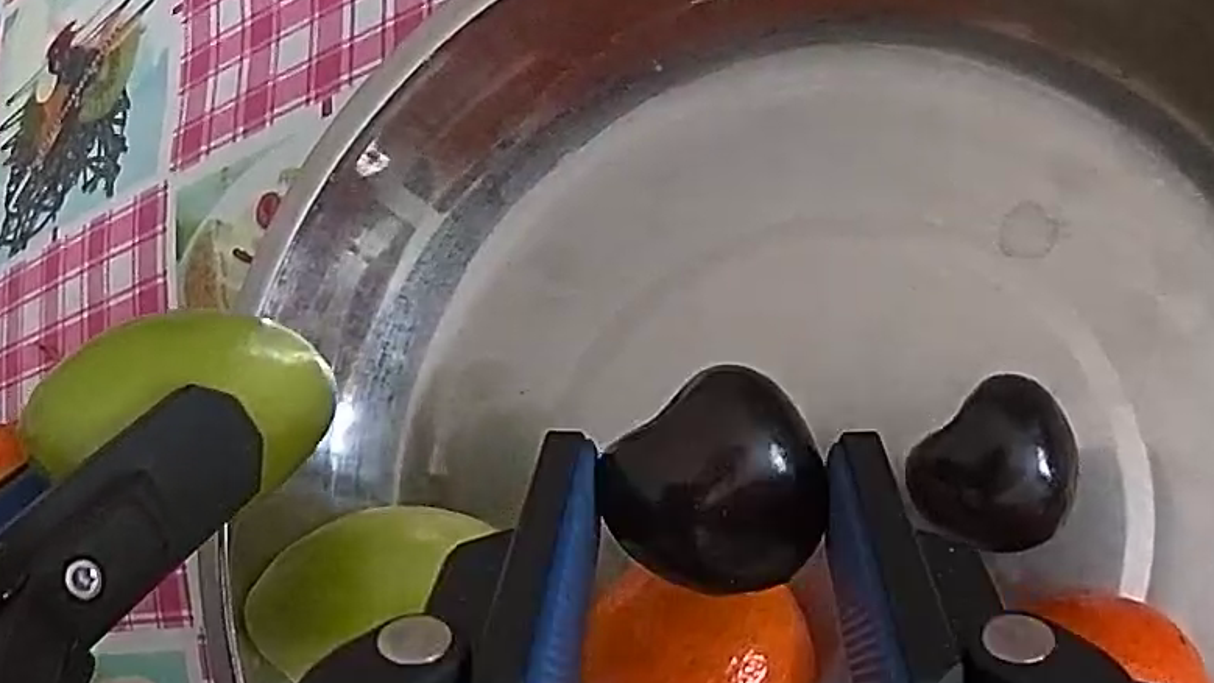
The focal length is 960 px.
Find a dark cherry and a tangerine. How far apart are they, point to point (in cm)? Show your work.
Dark cherry: pixel (719, 491), depth ≈ 11.5 cm
Tangerine: pixel (1143, 640), depth ≈ 11.3 cm
Difference in the image plane ≈ 6.4 cm
Depth difference = 11.5 - 11.3 = 0.2 cm
Straight-line distance = √(difference in the image plane² + depth difference²) = √(6.4² + 0.2²) = 6.4 cm
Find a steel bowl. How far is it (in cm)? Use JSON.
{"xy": [865, 125], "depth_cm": 18.0}
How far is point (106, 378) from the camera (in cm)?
12.4
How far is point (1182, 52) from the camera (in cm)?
14.7
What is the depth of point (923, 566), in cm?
9.1
